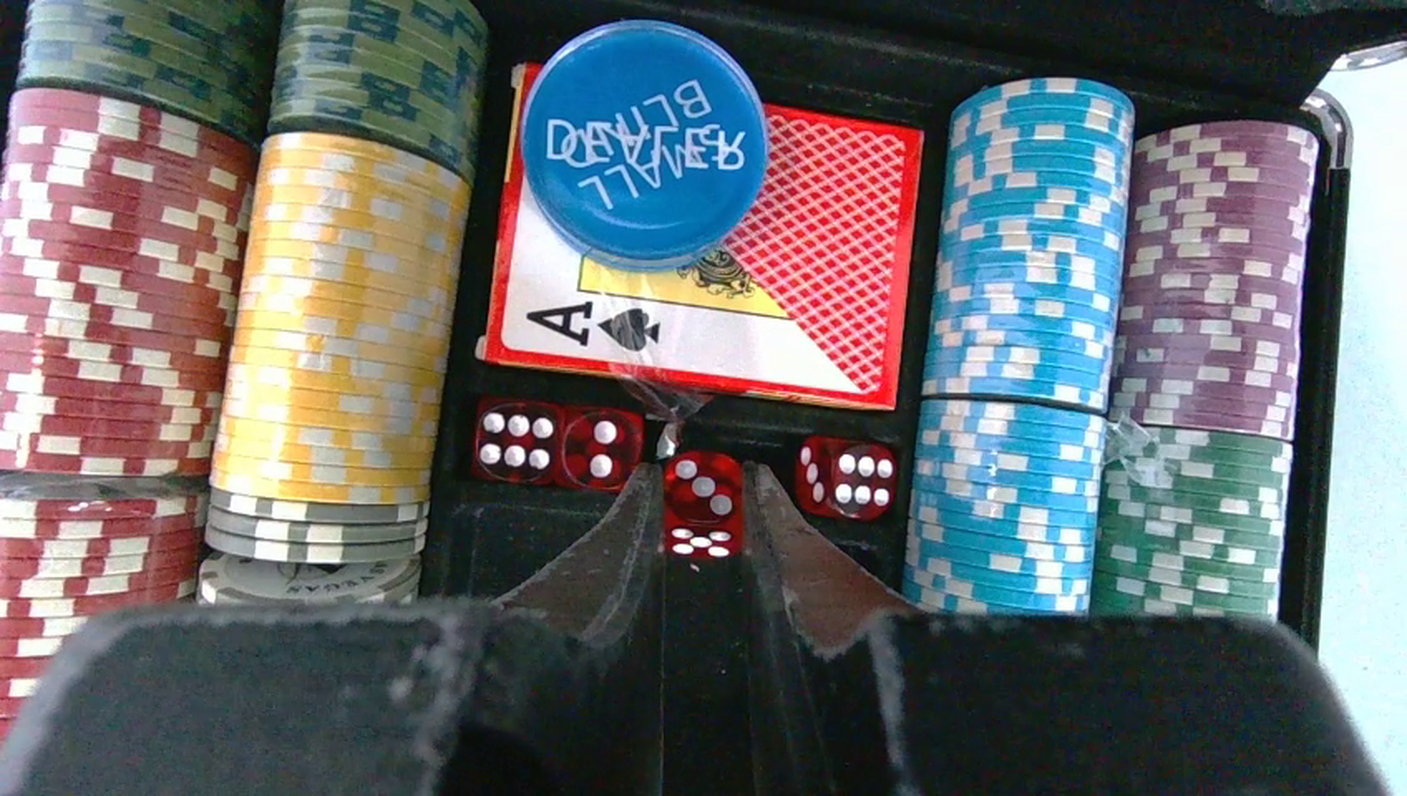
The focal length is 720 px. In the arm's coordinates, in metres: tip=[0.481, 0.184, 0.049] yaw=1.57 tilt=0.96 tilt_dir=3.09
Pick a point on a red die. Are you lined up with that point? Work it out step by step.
Red die: pixel (705, 506)
Where the gripper would land if it went straight down: (706, 482)
Error right in the picture ≈ -0.001 m
Error up in the picture ≈ -0.005 m
Picture right, in the arm's axes = (cos(yaw), sin(yaw)) = (cos(1.57), sin(1.57)) = (0.001, 1.000)
Picture up, in the arm's axes = (-sin(yaw), cos(yaw)) = (-1.000, 0.001)
Move = error right * picture right + error up * picture up = -0.001 * (0.001, 1.000) + (-0.005) * (-1.000, 0.001) = (0.005, -0.001) m
Goal = tip + move = (0.481, 0.184) + (0.005, -0.001) = (0.486, 0.183) m
Length of the move = sqrt(0.005^2 + (-0.001)^2) = 0.005 m
Lined up (within 0.02 m)? 0.005 < 0.02, so yes
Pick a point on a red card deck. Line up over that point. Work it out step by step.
Red card deck: pixel (797, 249)
Where the gripper would land if it went straight down: (706, 482)
Error right in the picture ≈ 0.020 m
Error up in the picture ≈ 0.051 m
Picture right, in the arm's axes = (cos(yaw), sin(yaw)) = (cos(1.57), sin(1.57)) = (0.001, 1.000)
Picture up, in the arm's axes = (-sin(yaw), cos(yaw)) = (-1.000, 0.001)
Move = error right * picture right + error up * picture up = 0.020 * (0.001, 1.000) + 0.051 * (-1.000, 0.001) = (-0.051, 0.020) m
Goal = tip + move = (0.481, 0.184) + (-0.051, 0.020) = (0.430, 0.204) m
Length of the move = sqrt((-0.051)^2 + 0.020^2) = 0.055 m
Lined up already (within 0.02 m)? 0.055 >= 0.02, so no
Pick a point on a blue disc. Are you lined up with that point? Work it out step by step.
Blue disc: pixel (644, 141)
Where the gripper would land if it went straight down: (706, 482)
Error right in the picture ≈ -0.014 m
Error up in the picture ≈ 0.070 m
Picture right, in the arm's axes = (cos(yaw), sin(yaw)) = (cos(1.57), sin(1.57)) = (0.001, 1.000)
Picture up, in the arm's axes = (-sin(yaw), cos(yaw)) = (-1.000, 0.001)
Move = error right * picture right + error up * picture up = -0.014 * (0.001, 1.000) + 0.070 * (-1.000, 0.001) = (-0.070, -0.014) m
Goal = tip + move = (0.481, 0.184) + (-0.070, -0.014) = (0.411, 0.170) m
Length of the move = sqrt((-0.070)^2 + (-0.014)^2) = 0.071 m
Lined up (within 0.02 m)? 0.071 >= 0.02, so no
